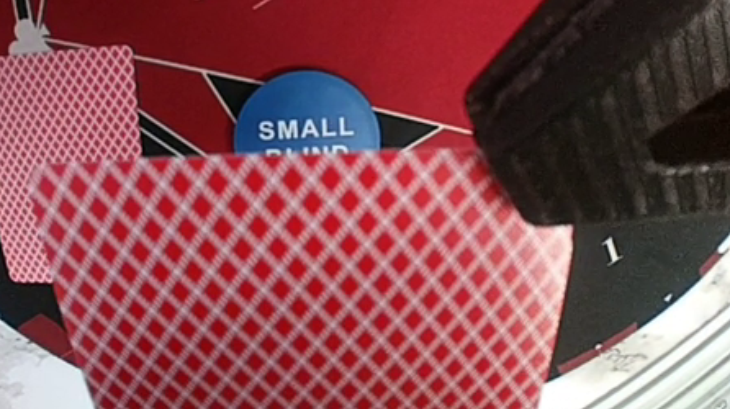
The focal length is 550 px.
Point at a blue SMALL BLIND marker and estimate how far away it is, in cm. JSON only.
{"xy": [308, 113], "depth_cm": 18.0}
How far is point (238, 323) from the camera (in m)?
0.064
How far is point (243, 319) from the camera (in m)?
0.064
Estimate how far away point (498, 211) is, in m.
0.061
